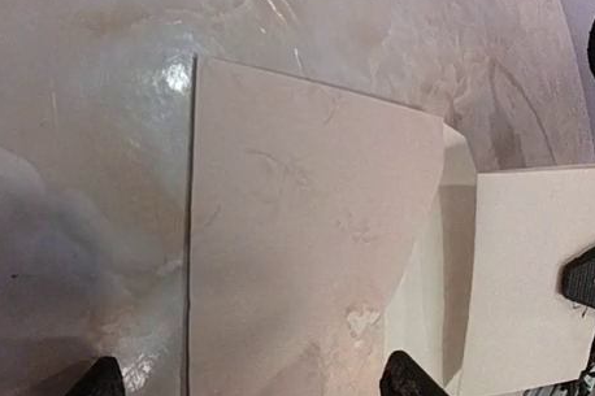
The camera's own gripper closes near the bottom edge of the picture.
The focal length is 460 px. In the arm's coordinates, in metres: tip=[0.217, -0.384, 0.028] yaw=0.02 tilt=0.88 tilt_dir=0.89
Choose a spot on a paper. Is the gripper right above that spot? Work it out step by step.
Paper: pixel (316, 178)
Going straight down, the gripper lands at: (200, 356)
Offset right in the picture: about 0.042 m
Offset up in the picture: about 0.049 m
Picture right, in the arm's axes = (cos(yaw), sin(yaw)) = (cos(0.02), sin(0.02)) = (1.000, 0.020)
Picture up, in the arm's axes = (-sin(yaw), cos(yaw)) = (-0.020, 1.000)
Move = offset right * picture right + offset up * picture up = 0.042 * (1.000, 0.020) + 0.049 * (-0.020, 1.000) = (0.041, 0.050) m
New position = tip + move = (0.217, -0.384) + (0.041, 0.050) = (0.258, -0.334) m
Distance to move = sqrt(0.041^2 + 0.050^2) = 0.065 m
Lined up (within 0.02 m)? 0.065 >= 0.02, so no
